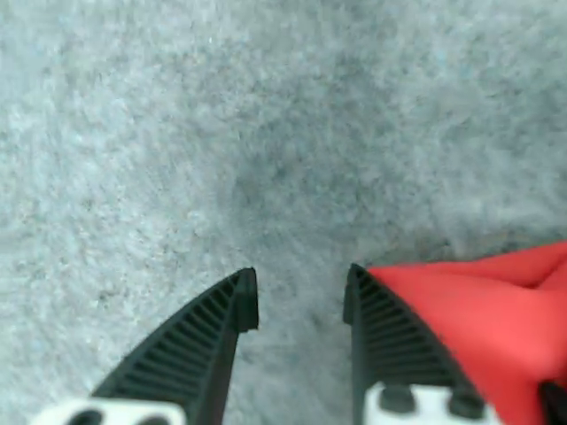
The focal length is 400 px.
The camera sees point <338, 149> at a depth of one hundred forty-three millimetres.
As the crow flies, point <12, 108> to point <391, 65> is one hundred thirty-two millimetres.
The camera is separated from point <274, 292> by one hundred forty-nine millimetres.
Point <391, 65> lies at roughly one hundred thirty-nine millimetres from the camera.
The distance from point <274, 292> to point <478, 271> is seventy-one millimetres.
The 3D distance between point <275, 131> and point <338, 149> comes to twenty-four millimetres.
